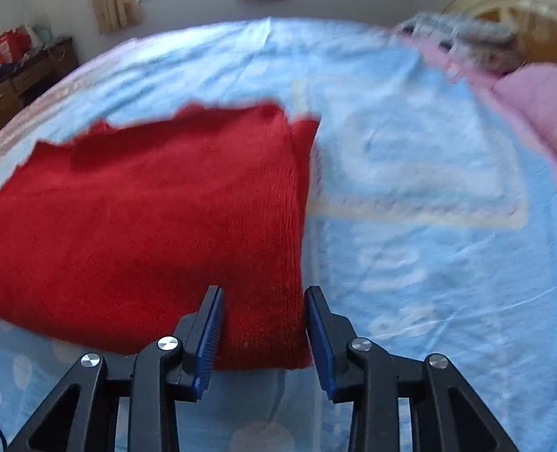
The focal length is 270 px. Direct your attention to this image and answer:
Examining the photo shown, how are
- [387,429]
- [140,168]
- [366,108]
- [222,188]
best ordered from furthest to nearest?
[366,108] → [140,168] → [222,188] → [387,429]

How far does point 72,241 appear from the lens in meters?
0.150

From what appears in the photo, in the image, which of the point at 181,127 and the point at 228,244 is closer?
the point at 228,244

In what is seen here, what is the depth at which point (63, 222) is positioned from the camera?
16.2 cm

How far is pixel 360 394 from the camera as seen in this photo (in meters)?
0.061

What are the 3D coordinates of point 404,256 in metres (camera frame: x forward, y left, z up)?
(0.163, -0.085, -0.020)

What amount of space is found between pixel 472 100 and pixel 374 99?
201 mm

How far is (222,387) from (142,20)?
2277 mm

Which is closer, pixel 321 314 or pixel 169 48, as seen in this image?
pixel 321 314

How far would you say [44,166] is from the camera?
22.9cm

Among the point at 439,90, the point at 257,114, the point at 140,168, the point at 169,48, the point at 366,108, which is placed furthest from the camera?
the point at 169,48

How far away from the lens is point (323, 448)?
9.1 cm

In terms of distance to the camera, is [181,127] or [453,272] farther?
[181,127]

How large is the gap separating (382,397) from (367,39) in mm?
825

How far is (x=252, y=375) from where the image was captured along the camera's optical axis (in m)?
0.117

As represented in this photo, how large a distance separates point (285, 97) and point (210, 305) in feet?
0.918

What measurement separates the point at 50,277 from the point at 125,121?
25.1 centimetres

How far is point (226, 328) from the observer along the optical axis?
112 millimetres

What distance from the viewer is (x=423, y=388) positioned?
0.062 meters

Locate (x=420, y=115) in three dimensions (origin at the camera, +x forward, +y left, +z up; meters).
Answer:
(0.282, -0.184, 0.139)

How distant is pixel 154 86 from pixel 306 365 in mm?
469

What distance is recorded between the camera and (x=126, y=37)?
142.2 centimetres

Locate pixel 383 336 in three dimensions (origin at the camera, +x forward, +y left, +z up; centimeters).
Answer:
(12.9, -5.9, -6.0)
